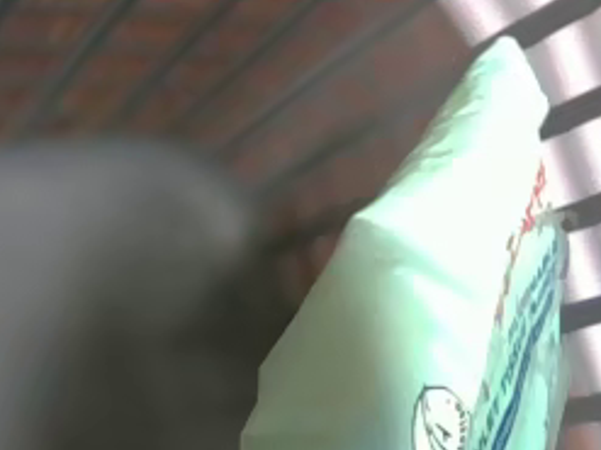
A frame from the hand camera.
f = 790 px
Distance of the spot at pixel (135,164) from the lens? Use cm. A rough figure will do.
The spot at pixel (135,164) sits about 37 cm away.
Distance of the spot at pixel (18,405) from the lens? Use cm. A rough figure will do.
The spot at pixel (18,405) sits about 30 cm away.
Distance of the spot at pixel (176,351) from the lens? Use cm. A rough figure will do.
The spot at pixel (176,351) sits about 35 cm away.
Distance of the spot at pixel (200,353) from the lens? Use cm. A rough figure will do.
The spot at pixel (200,353) sits about 36 cm away.
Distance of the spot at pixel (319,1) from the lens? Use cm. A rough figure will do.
The spot at pixel (319,1) sits about 29 cm away.
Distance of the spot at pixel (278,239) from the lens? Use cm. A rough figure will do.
The spot at pixel (278,239) sits about 38 cm away.
